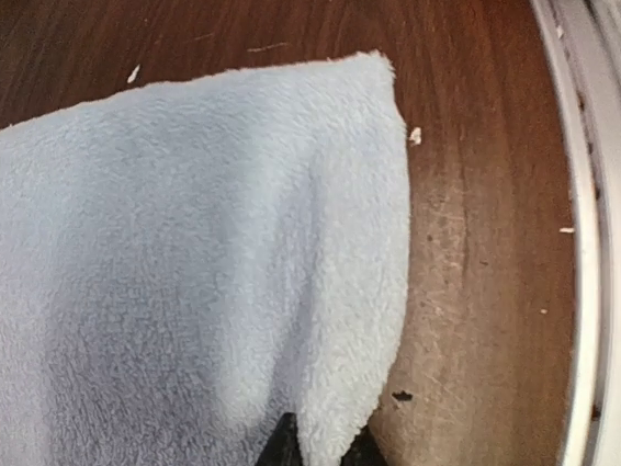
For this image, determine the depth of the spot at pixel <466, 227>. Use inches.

The camera is 4.6in from the spot at pixel <466, 227>.

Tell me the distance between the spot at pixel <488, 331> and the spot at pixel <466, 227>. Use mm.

It's about 36mm.

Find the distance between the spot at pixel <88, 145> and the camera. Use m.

Looks like 0.118m.

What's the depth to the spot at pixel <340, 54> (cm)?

It's about 13.3cm away.

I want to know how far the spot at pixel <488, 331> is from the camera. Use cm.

I'd estimate 11.0cm.

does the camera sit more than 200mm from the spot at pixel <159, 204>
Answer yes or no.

No

